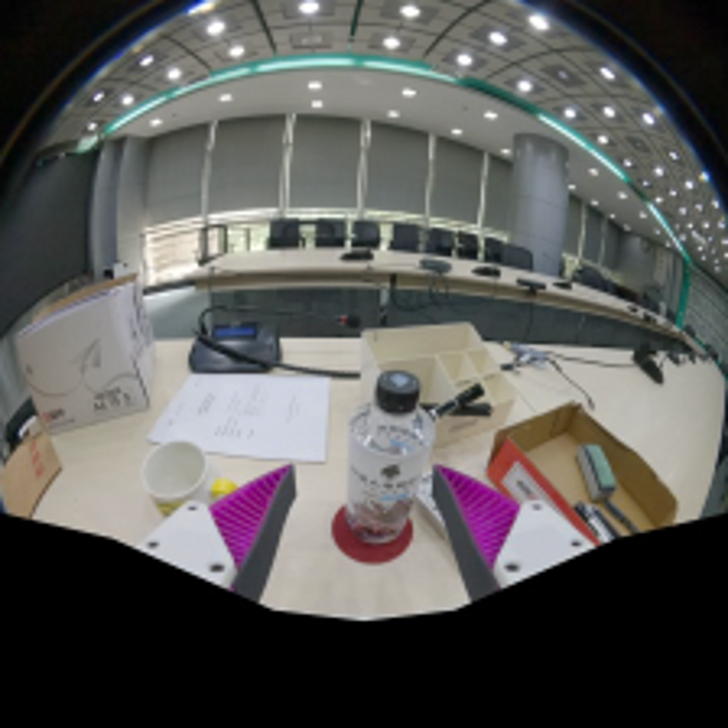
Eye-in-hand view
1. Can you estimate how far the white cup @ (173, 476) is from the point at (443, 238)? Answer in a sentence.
The segment joining the point at (443, 238) and the white cup @ (173, 476) has a length of 561 cm.
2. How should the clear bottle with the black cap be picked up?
Grip it gently around its sides and keep it upright so it doesn't tip over.
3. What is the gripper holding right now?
Nothing, its jaws are open.
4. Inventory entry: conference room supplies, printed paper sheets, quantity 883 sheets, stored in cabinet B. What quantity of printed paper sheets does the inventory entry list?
883 sheets
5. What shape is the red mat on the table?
The red mat is round and flat.
